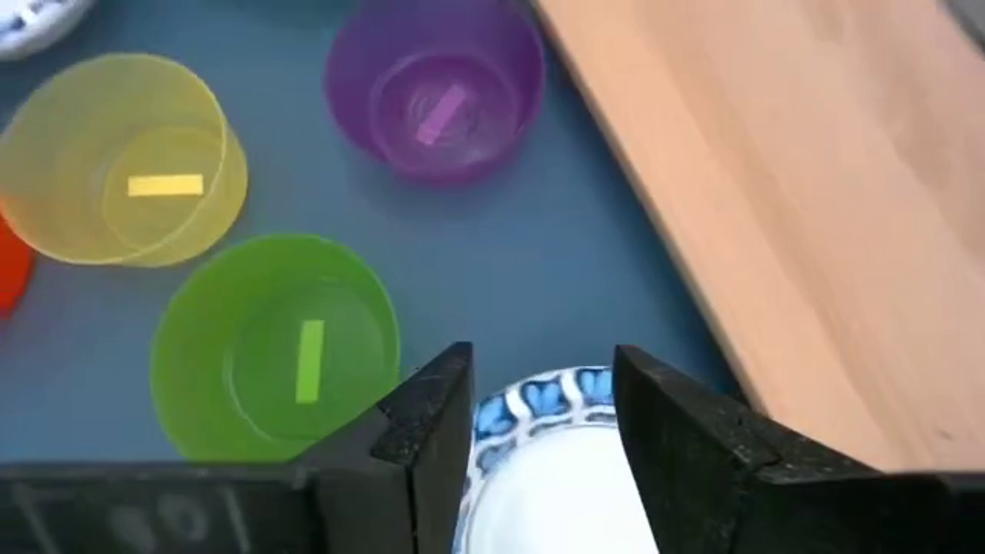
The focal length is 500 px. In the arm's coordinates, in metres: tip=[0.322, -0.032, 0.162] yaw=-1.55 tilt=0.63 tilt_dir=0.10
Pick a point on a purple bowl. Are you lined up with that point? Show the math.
Purple bowl: pixel (436, 60)
Spot straight below the gripper: (533, 392)
Error right in the picture ≈ -0.055 m
Error up in the picture ≈ 0.199 m
Picture right, in the arm's axes = (cos(yaw), sin(yaw)) = (cos(-1.55), sin(-1.55)) = (0.021, -1.000)
Picture up, in the arm's axes = (-sin(yaw), cos(yaw)) = (1.000, 0.021)
Move = error right × picture right + error up × picture up = -0.055 × (0.021, -1.000) + 0.199 × (1.000, 0.021) = (0.198, 0.059) m
Target = tip + move = (0.322, -0.032) + (0.198, 0.059) = (0.520, 0.027) m
Distance to move = √(0.198² + 0.059²) = 0.207 m
Lined up (within 0.02 m)? 0.207 ≥ 0.02, so no
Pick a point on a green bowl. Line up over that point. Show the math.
Green bowl: pixel (274, 362)
Spot straight below the gripper: (533, 392)
Error right in the picture ≈ -0.132 m
Error up in the picture ≈ 0.017 m
Picture right, in the arm's axes = (cos(yaw), sin(yaw)) = (cos(-1.55), sin(-1.55)) = (0.021, -1.000)
Picture up, in the arm's axes = (-sin(yaw), cos(yaw)) = (1.000, 0.021)
Move = error right × picture right + error up × picture up = -0.132 × (0.021, -1.000) + 0.017 × (1.000, 0.021) = (0.014, 0.132) m
Target = tip + move = (0.322, -0.032) + (0.014, 0.132) = (0.336, 0.100) m
Distance to move = √(0.014² + 0.132²) = 0.133 m
Already lined up (within 0.02 m)? 0.133 ≥ 0.02, so no
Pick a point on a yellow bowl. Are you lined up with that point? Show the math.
Yellow bowl: pixel (125, 160)
Spot straight below the gripper: (533, 392)
Error right in the picture ≈ -0.242 m
Error up in the picture ≈ 0.138 m
Picture right, in the arm's axes = (cos(yaw), sin(yaw)) = (cos(-1.55), sin(-1.55)) = (0.021, -1.000)
Picture up, in the arm's axes = (-sin(yaw), cos(yaw)) = (1.000, 0.021)
Move = error right × picture right + error up × picture up = -0.242 × (0.021, -1.000) + 0.138 × (1.000, 0.021) = (0.133, 0.245) m
Target = tip + move = (0.322, -0.032) + (0.133, 0.245) = (0.455, 0.213) m
Distance to move = √(0.133² + 0.245²) = 0.279 m
Lined up (within 0.02 m)? 0.279 ≥ 0.02, so no
